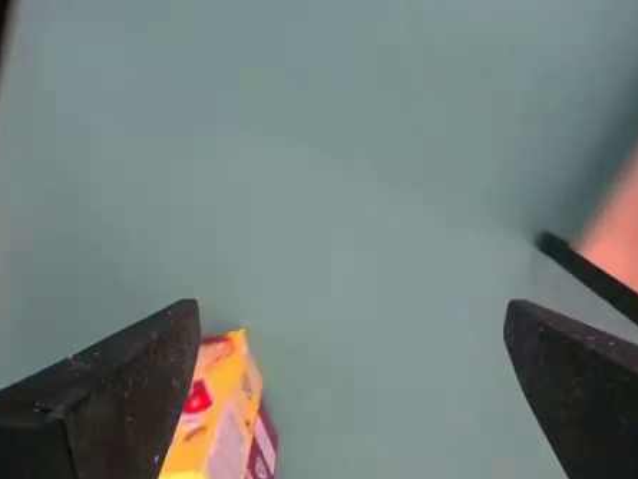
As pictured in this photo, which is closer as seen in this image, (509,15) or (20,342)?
(509,15)

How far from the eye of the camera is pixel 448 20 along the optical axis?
0.799 ft

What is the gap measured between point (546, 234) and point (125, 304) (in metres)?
0.26

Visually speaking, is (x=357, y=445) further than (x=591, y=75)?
Yes

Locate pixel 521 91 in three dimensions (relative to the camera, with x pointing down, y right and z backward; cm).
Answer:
(-8.1, 11.0, -25.3)

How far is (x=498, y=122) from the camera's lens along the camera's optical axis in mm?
258

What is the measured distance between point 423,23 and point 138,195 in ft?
0.61

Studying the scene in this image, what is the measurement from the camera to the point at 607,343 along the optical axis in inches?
3.22

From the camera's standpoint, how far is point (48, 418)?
2.20 inches

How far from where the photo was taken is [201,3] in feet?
0.81

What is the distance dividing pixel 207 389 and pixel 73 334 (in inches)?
4.45

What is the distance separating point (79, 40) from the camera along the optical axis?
25.3cm

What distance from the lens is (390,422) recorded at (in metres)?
0.32

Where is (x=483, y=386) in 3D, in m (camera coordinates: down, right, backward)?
(0.097, 0.108, -0.306)

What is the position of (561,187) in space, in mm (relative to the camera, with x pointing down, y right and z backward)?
(-30, 139, -267)

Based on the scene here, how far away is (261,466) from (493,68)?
0.26 metres

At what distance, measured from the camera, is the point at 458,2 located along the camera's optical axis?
0.24m

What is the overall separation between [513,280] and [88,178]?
0.861ft

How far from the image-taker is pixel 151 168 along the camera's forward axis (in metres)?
0.27

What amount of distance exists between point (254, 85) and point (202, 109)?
0.03 metres
